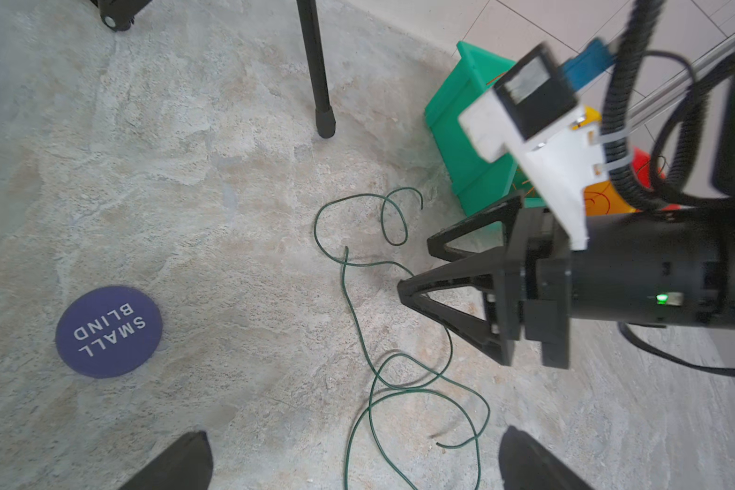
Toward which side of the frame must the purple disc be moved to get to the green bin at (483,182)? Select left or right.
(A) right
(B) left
A
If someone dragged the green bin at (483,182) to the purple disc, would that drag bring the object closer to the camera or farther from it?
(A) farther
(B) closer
B
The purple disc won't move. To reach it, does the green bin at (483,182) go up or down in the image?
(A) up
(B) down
B
